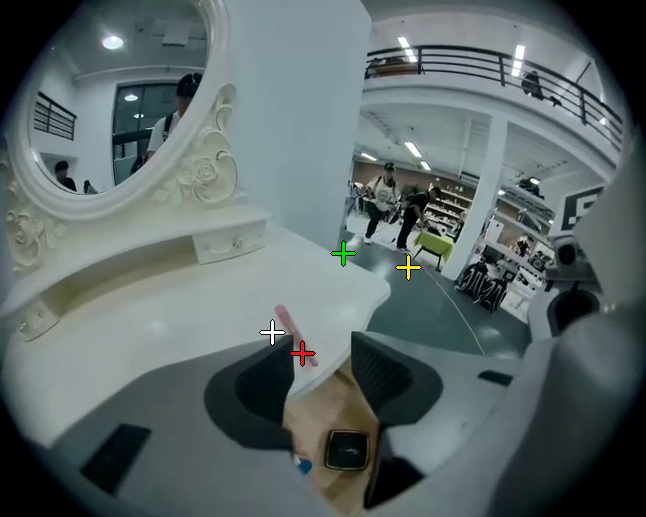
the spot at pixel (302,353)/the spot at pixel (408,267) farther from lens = spot at pixel (408,267)
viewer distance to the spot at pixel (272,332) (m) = 0.19
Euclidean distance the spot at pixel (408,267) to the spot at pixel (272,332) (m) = 2.36
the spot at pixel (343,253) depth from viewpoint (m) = 2.26
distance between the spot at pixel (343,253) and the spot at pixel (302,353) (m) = 2.13
